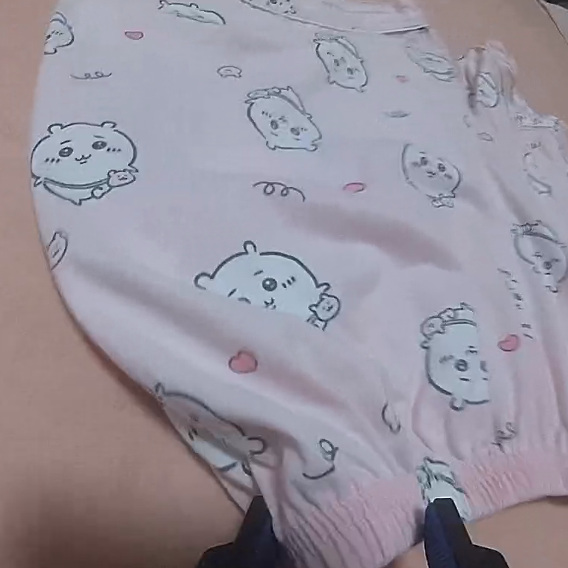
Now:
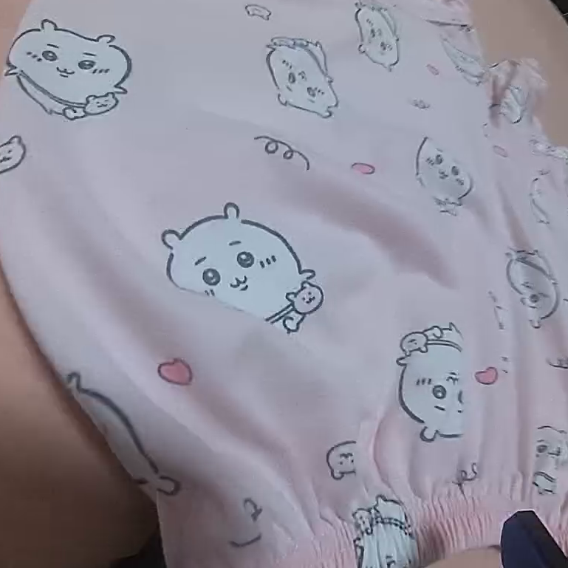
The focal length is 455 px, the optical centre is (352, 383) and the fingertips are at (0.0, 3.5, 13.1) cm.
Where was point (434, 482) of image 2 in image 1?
[472, 445]
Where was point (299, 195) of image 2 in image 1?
[302, 223]
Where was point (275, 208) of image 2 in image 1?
[285, 238]
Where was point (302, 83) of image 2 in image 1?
[285, 126]
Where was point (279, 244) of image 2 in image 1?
[295, 266]
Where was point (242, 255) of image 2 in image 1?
[266, 281]
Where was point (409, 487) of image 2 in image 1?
[449, 451]
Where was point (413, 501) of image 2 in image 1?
[456, 463]
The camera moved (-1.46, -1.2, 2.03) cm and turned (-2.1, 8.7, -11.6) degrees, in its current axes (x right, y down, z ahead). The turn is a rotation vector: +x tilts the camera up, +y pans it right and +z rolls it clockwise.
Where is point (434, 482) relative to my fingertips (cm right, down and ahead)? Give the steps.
Match in image 1: (472, 445)
Lens distortion: small
With the camera's turn undone = (472, 445) rotated by (2.1, -8.7, 11.6) degrees = (388, 442)
Disparity in x = 388 - 434 = -46 px
Pixels from centre = 388 - 352 = 36 px
Depth = (focal length × move right - pixels from centre × move ahead) / disparity = (455 × (-1.46) - 36 × 2.03) / (-46) = (-664.3 - 73.08) / (-46) = -737.38 / (-46) = 16.0 cm
Right of the camera ≈ 3.0 cm
Down from the camera ≈ 3.6 cm
From the fingertips = (right, down, depth) - fingertips = (3.0, 3.6, 16.0) - (0.0, 3.5, 13.1) = (3.0, 0.1, 2.9) cm
Would closing now pinch that exact spot? no
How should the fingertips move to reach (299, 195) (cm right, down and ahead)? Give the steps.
Match in image 1: (302, 223)
Lens distortion: large, but it mostly cancels out here
With the camera's turn undone = (302, 223) rotated by (2.1, -8.7, 11.6) degrees = (266, 186)
Disparity in x = 266 - 299 = -33 px
Pixels from centre = 266 - 352 = -86 px
Depth = (focal length × move right - pixels from centre × move ahead) / disparity = (455 × (-1.46) - (-86) × 2.03) / (-33) = (-664.3 - (-174.58)) / (-33) = -489.72 / (-33) = 14.8 cm
Right of the camera ≈ -1.8 cm
Down from the camera ≈ -6.5 cm
From the fingertips = (right, down, depth) - fingertips = (-1.8, -6.5, 14.8) - (0.0, 3.5, 13.1) = (-1.8, -10.0, 1.7) cm
Would closing now pinch that exact spot? no
